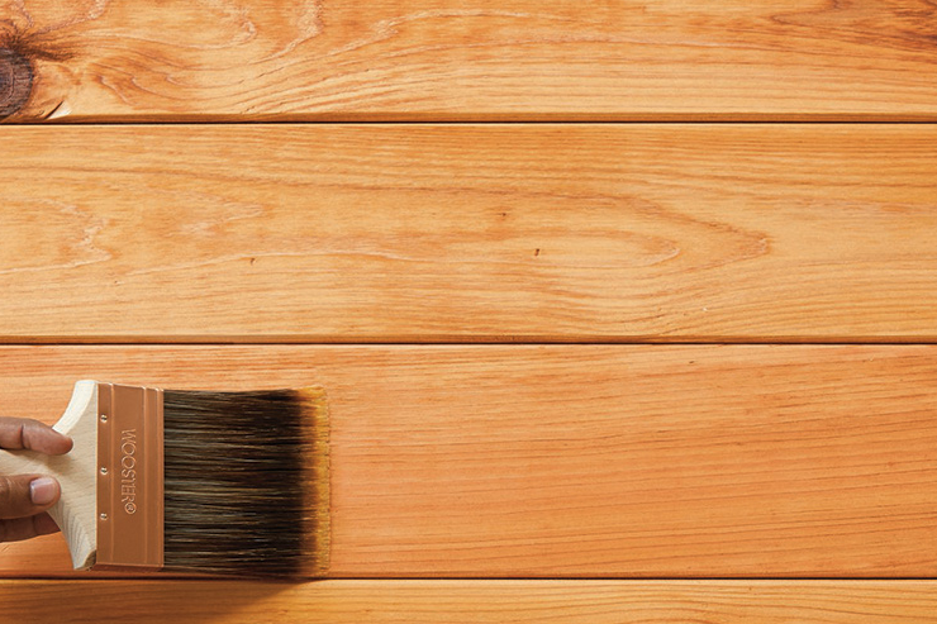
- range the brown ferrule band at column 129, row 479 to the dark brush bristle at column 247, row 481: 7 cm
- the dark brush bristle at column 247, row 481 width: 10 cm
- the brown ferrule band max extent: 10 cm
